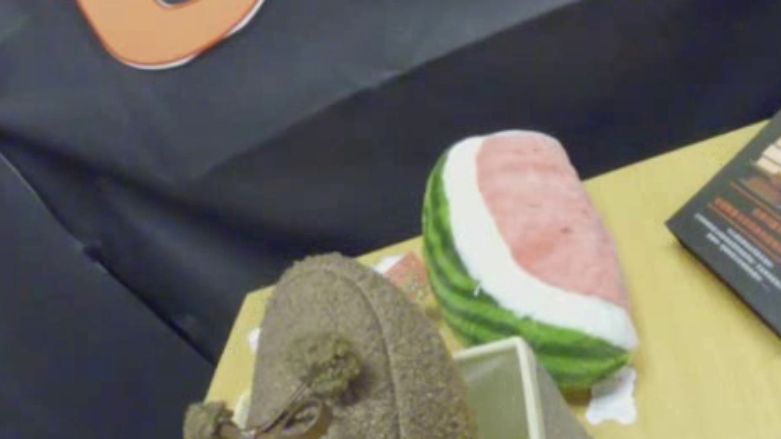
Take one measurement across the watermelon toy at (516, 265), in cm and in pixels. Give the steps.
Physical span ≈ 14.0 cm
Edge pixels: (434, 290), (609, 238)
Span in pixels = √((609 - 434)² + (290 - 238)²) = 183 px
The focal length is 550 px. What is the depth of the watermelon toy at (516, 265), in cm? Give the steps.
Depth = focal length · physical span / span in pixels = 550 · 14.0 / 183 = 42.1 cm
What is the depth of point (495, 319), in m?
0.37
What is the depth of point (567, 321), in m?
0.35
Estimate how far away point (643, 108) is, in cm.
65.0
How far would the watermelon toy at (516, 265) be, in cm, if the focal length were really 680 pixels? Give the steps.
Depth = focal length · physical span / span in pixels = 680 · 14.0 / 183 = 52.0 cm
